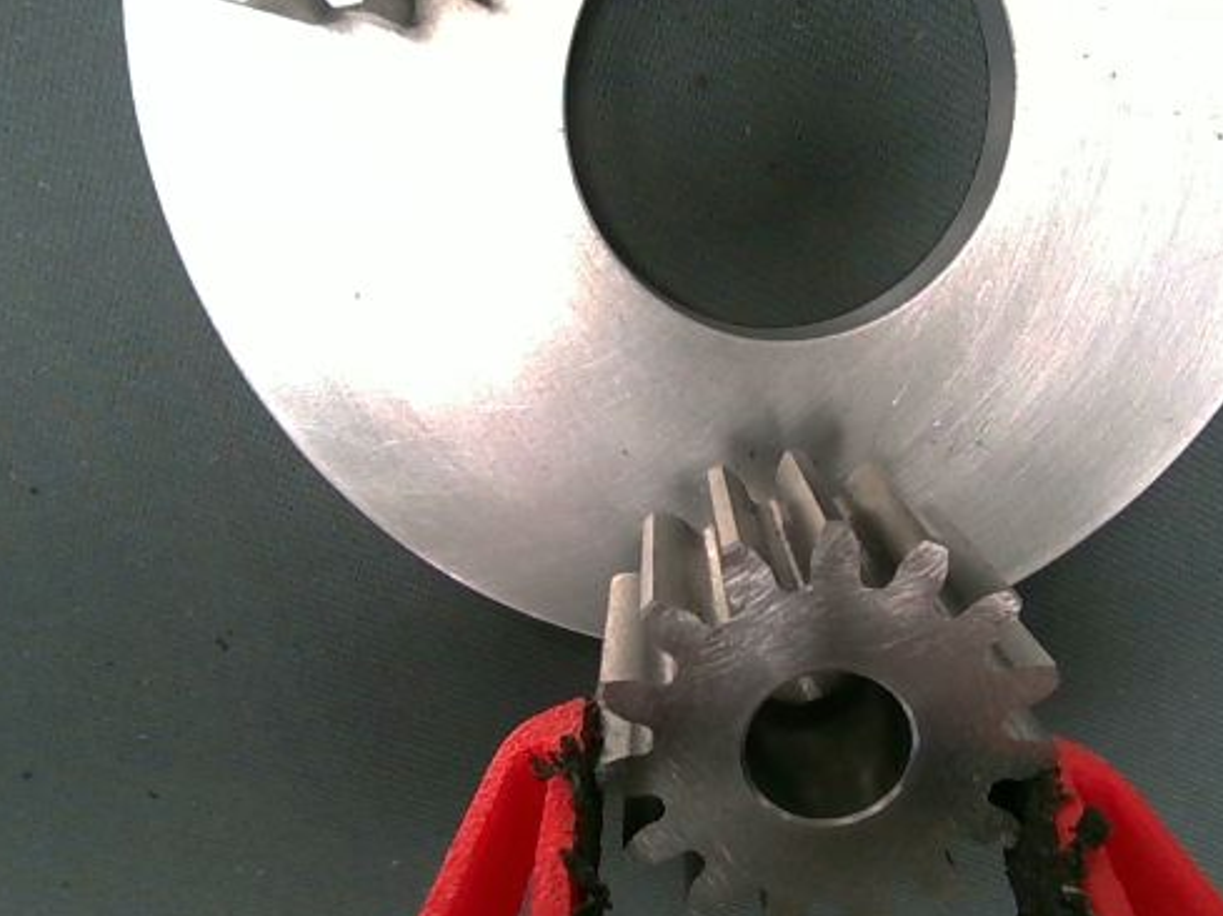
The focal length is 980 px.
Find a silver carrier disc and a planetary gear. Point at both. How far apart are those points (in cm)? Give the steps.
Silver carrier disc: at (466, 376), depth ≈ 11.3 cm
Planetary gear: at (831, 739), depth ≈ 9.2 cm
Offset across the image ≈ 5.4 cm
Depth offset = 11.3 - 9.2 = 2.1 cm
Straight-line distance = √(offset across the image² + depth offset²) = √(5.4² + 2.1²) = 5.8 cm
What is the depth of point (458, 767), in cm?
14.1
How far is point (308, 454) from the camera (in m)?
0.12
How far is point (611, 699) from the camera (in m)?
0.08
